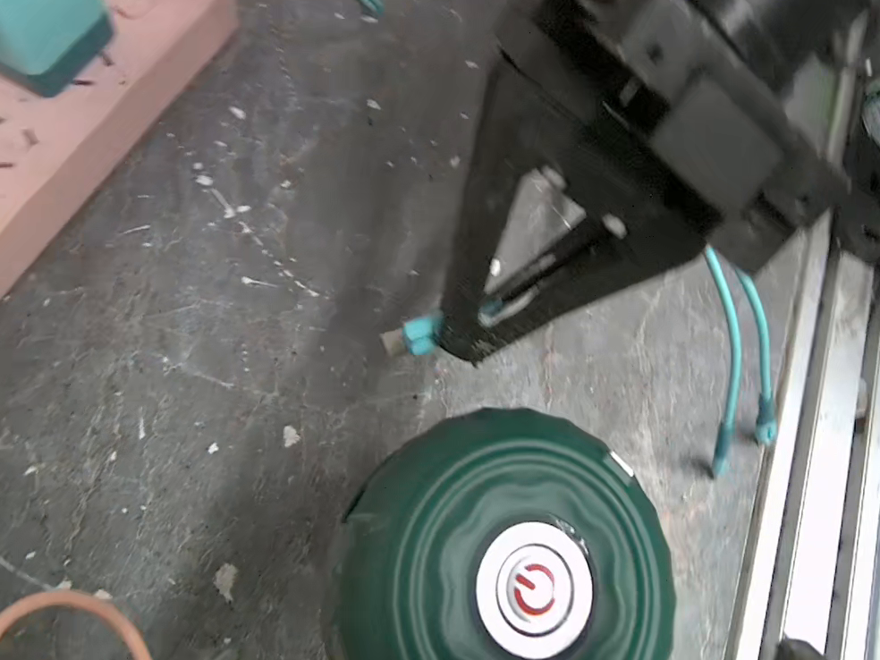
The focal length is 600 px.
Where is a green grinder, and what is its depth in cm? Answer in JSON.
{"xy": [501, 605], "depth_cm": 12.2}
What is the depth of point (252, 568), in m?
0.216
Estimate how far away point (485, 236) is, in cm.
16.2
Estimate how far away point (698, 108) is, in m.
0.116
